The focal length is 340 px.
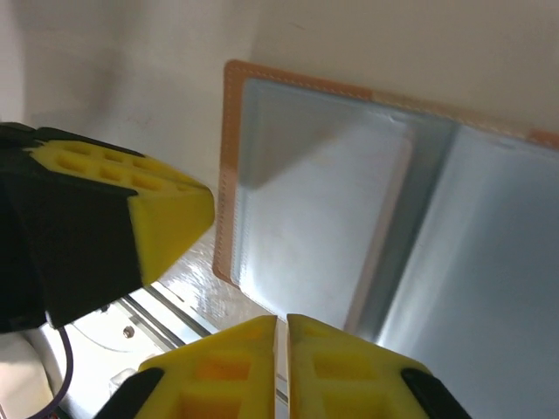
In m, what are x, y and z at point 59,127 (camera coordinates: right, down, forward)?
(-0.153, -0.058, 0.239)

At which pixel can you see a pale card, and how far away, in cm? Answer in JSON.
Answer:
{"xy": [341, 219], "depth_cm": 11.6}

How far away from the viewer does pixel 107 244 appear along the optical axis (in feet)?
0.362

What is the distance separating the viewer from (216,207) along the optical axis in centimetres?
16.4

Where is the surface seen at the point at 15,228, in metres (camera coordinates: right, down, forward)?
(-0.080, 0.006, 0.103)

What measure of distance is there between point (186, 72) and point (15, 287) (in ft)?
0.347

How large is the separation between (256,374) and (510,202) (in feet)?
0.245

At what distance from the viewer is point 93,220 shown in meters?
0.105

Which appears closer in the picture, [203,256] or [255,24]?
[255,24]

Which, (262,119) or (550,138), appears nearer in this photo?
(550,138)

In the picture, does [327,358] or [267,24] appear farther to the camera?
[267,24]

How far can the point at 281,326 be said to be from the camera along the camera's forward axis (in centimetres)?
8.3

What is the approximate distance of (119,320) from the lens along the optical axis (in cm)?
28.9

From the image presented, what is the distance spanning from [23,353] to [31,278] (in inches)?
20.19

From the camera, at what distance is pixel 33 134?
4.87 inches

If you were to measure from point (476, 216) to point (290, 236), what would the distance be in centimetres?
6.4

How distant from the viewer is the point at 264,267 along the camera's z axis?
0.481 ft

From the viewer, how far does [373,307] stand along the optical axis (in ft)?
0.397
